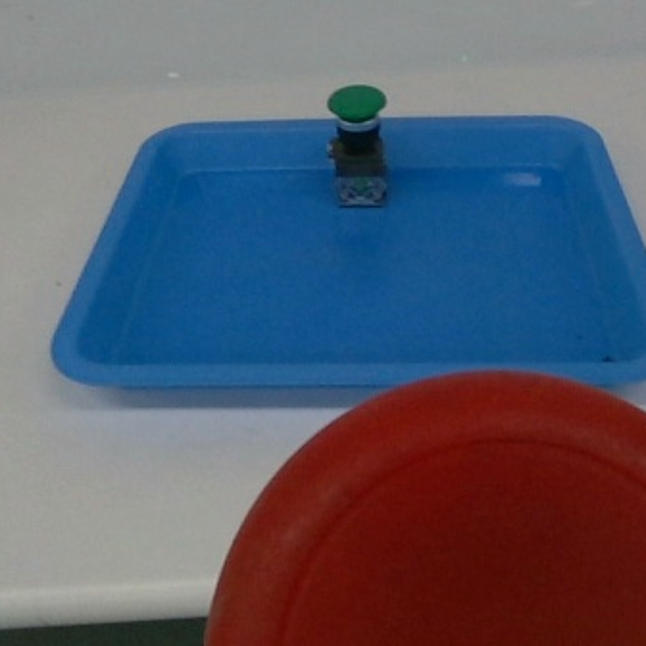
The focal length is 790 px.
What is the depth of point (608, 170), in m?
0.504
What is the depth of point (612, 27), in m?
0.699
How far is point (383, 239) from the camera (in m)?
0.501
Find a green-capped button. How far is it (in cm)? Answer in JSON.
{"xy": [354, 104], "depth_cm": 48.6}
